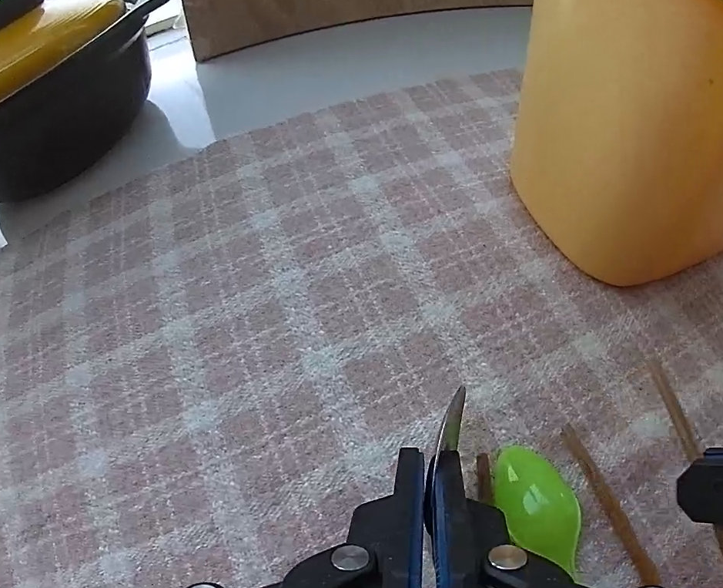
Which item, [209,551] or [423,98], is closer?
[209,551]

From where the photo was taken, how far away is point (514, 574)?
0.067 meters

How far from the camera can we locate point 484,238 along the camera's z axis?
0.198 m

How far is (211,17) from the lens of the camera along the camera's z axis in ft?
0.984

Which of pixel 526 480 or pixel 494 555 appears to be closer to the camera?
pixel 494 555

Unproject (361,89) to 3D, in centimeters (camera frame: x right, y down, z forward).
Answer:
(-0.3, -12.7, 27.6)

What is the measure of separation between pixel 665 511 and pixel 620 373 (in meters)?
0.056

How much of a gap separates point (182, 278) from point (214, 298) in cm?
2.1

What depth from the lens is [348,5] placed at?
1.095 feet

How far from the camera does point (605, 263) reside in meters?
0.172

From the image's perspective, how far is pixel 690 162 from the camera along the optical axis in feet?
0.386

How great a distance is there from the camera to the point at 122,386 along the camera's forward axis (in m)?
0.166

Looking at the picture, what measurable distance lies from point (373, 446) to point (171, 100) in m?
0.267

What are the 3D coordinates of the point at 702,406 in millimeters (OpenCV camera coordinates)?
(132, 41, 146)

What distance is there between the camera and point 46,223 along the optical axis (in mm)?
226

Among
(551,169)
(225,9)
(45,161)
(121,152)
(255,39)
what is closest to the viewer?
(551,169)

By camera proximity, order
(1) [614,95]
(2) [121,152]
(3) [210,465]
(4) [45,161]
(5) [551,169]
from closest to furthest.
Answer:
(1) [614,95]
(3) [210,465]
(5) [551,169]
(4) [45,161]
(2) [121,152]

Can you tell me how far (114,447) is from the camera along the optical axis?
0.152m

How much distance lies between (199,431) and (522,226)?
0.157 meters

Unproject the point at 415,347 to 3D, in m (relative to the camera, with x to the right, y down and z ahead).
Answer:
(0.019, 0.019, 0.169)

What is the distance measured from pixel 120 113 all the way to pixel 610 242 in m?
0.277

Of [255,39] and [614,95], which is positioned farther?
[255,39]

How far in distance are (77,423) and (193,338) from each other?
6.0 cm
